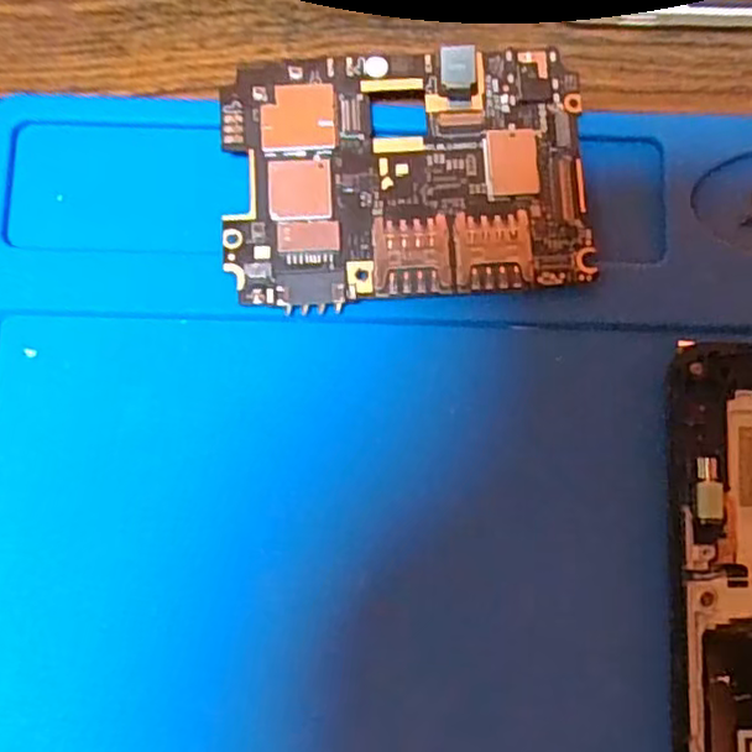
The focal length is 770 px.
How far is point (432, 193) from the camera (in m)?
0.140
